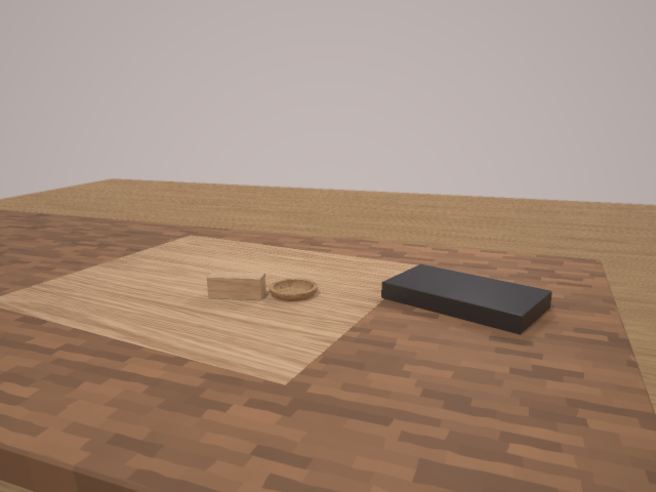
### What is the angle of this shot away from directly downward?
~75°.

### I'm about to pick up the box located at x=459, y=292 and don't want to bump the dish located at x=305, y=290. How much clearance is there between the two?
~7.1cm.

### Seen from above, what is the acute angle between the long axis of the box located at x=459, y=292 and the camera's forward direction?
~50°.

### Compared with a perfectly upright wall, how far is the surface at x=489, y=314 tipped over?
~1°.

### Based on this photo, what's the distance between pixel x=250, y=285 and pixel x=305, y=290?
~6.4cm.

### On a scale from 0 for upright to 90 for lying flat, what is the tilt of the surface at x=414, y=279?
~90°.

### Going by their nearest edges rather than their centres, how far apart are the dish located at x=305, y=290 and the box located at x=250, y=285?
~0.4cm.

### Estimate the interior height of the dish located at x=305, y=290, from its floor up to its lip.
~0.7cm.

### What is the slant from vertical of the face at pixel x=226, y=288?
~0°.

